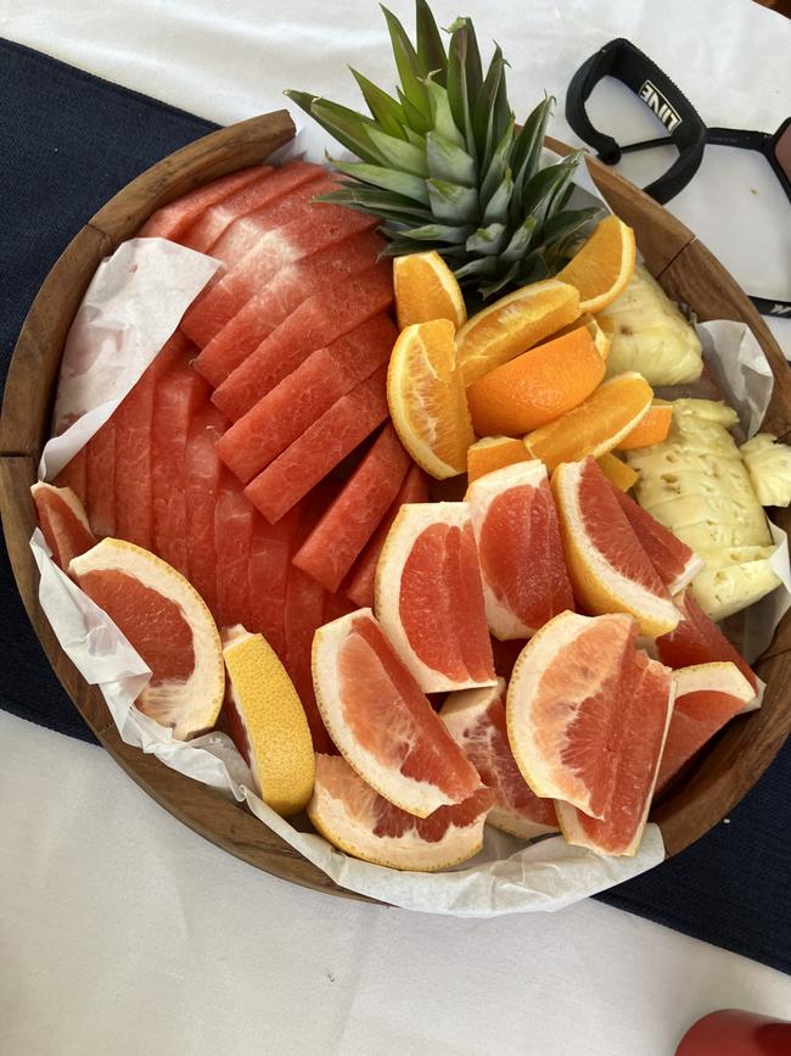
Determine whether the grapefruit slice at pixel (386, 719) is narrower than 61 millimetres. Reply YES or NO. YES
If you stretched a string from the grapefruit slice at pixel (386, 719) straight to the watermelon slice at pixel (170, 459), how long would it be? ~170 millimetres
